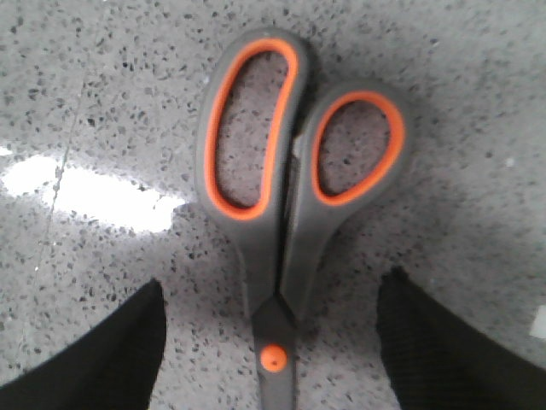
Depth to the scissors located at column 256, row 248, please. Report lengths in inches. No need to be exact. Write numbers in words. Answer: Six inches
How long is a straight line from the fingertips to the orange pivot screw located at column 273, row 358, in inches? No need to be exact. Write numbers in words. Answer: Two inches
